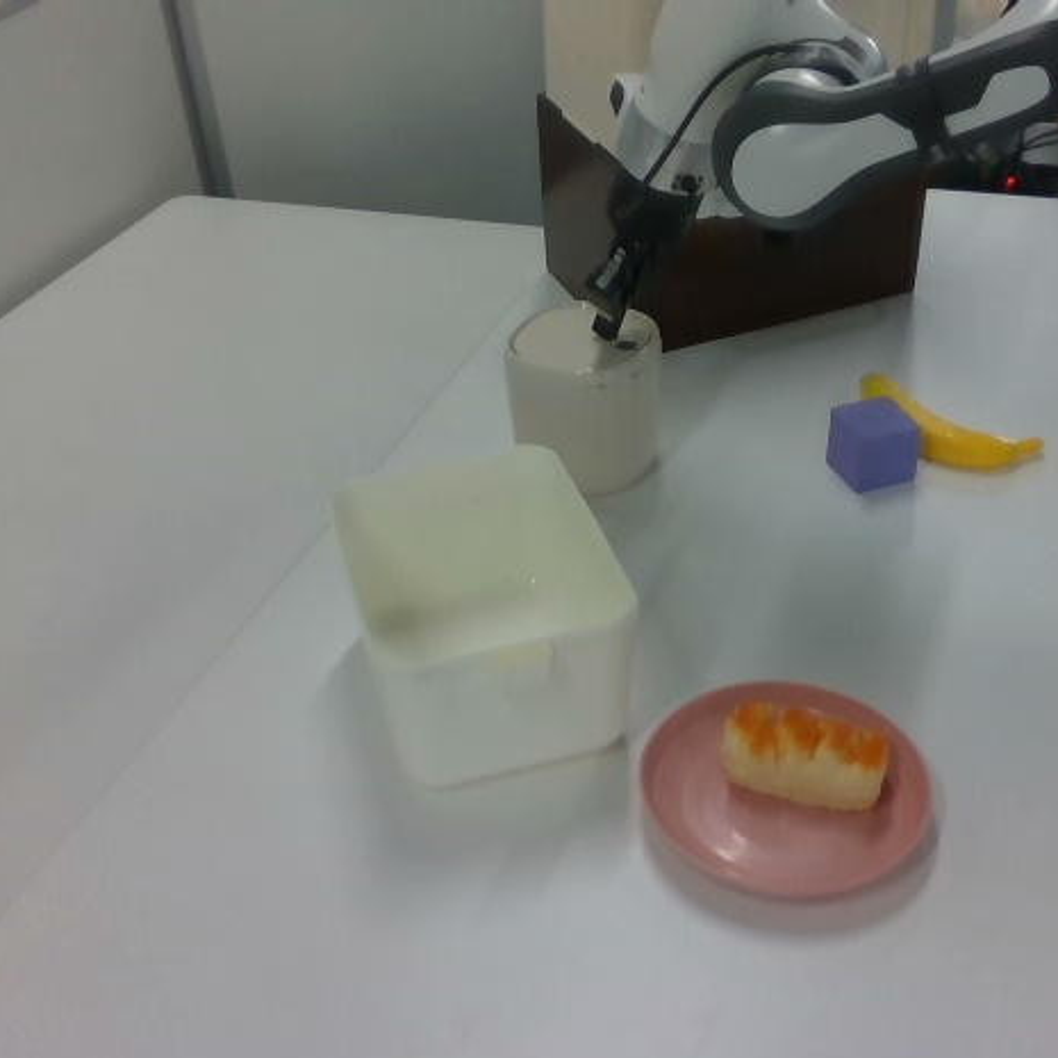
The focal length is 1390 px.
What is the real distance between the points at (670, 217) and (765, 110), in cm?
18.4
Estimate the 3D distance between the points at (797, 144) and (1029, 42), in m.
0.15
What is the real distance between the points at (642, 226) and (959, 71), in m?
0.30
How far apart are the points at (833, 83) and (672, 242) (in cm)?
21.3
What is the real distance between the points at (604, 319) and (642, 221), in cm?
12.7
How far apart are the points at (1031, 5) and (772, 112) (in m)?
0.17
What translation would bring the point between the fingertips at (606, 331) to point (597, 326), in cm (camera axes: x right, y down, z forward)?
-0.9, -0.1, -1.6
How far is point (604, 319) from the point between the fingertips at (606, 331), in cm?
2.6
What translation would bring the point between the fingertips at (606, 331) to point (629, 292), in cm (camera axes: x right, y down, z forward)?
1.6, -2.4, -5.9
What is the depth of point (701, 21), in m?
0.98
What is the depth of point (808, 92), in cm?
93.6
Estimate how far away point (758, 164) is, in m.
0.94
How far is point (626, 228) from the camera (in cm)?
112.6
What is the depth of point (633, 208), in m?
1.11
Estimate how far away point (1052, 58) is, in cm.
86.5
